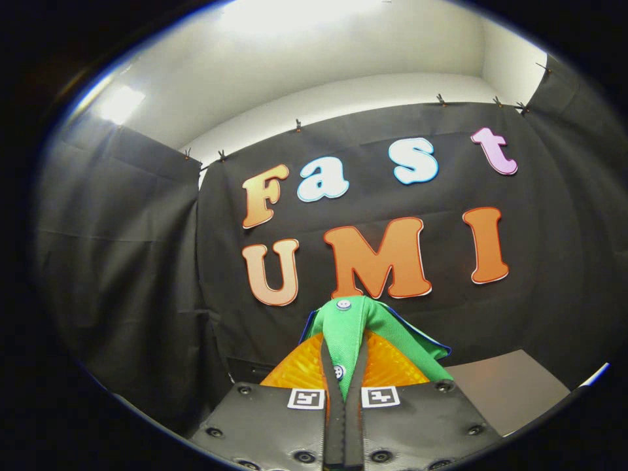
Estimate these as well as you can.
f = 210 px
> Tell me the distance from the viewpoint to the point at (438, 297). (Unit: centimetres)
Approx. 62.6 cm
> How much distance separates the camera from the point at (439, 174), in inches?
Approx. 27.7 in
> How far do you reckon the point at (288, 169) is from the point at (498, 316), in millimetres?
Approx. 1222 mm
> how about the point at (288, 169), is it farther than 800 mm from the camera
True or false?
True
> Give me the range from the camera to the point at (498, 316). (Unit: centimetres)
Approx. 49.6 cm
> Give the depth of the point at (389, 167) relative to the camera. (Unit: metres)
Approx. 0.802 m
